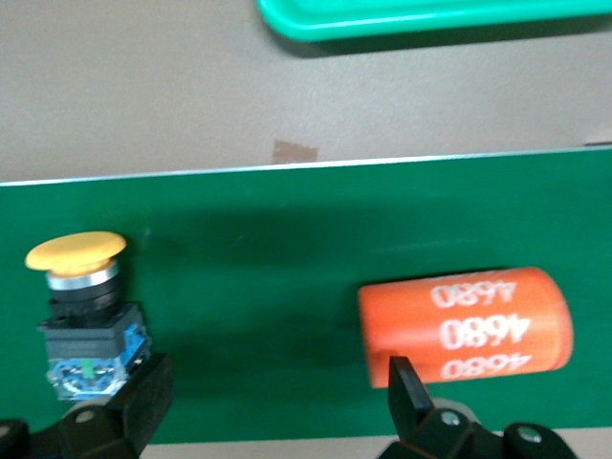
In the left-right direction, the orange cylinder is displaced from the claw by 7.7cm right.
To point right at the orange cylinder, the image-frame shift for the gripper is up.
